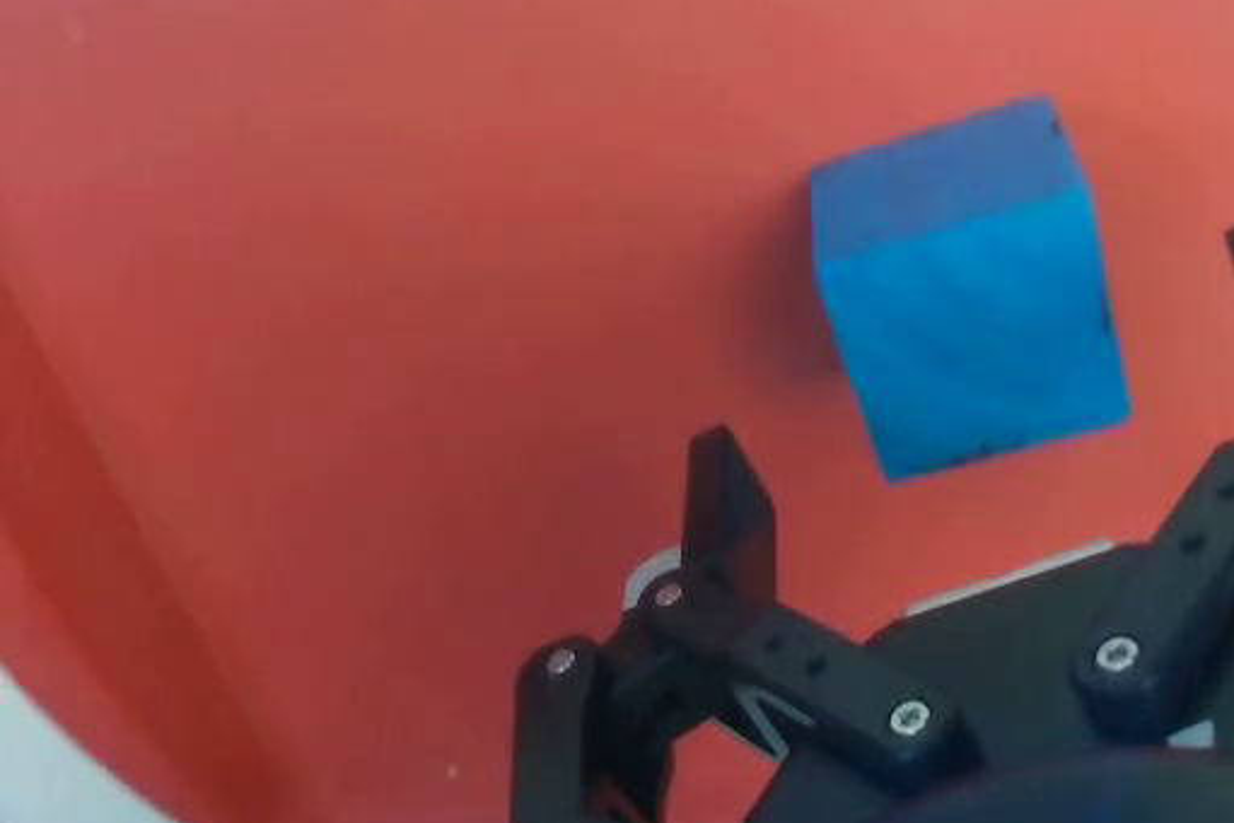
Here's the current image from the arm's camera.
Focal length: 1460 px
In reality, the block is 4.6 centimetres wide.
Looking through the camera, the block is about 24.6 centimetres away.
